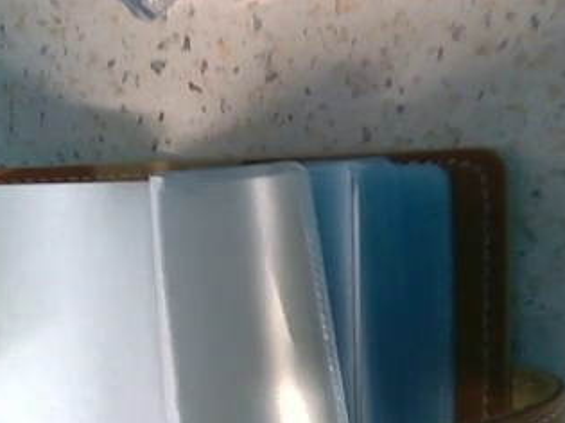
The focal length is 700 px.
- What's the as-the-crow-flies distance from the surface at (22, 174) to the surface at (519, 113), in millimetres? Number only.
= 105
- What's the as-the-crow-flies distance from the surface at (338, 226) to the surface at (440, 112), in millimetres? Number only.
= 36
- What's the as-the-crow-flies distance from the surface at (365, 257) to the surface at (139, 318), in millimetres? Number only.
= 59
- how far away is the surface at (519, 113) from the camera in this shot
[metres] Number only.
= 0.130
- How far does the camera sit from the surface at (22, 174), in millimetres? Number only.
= 158
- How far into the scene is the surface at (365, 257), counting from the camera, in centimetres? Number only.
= 11.8
